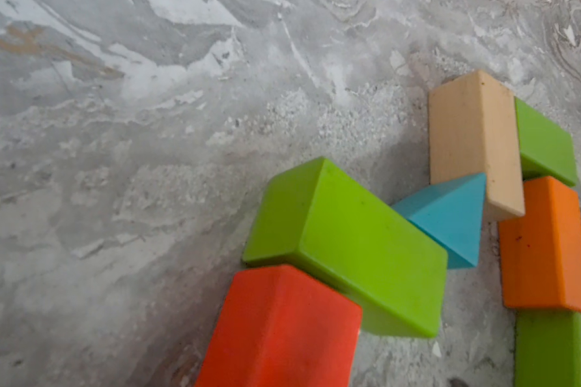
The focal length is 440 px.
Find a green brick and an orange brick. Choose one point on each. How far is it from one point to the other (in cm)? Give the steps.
Green brick: at (327, 230), depth ~ 12.1 cm
Orange brick: at (545, 281), depth ~ 20.7 cm
Gap across the image ~ 11.4 cm
Depth gap = 20.7 - 12.1 = 8.6 cm
Distance = sqrt(gap across the image**2 + depth gap**2) = sqrt(11.4**2 + 8.6**2) = 14.3 cm
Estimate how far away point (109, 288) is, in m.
0.11
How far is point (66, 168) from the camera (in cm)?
11.0
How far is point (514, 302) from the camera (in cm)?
21.6
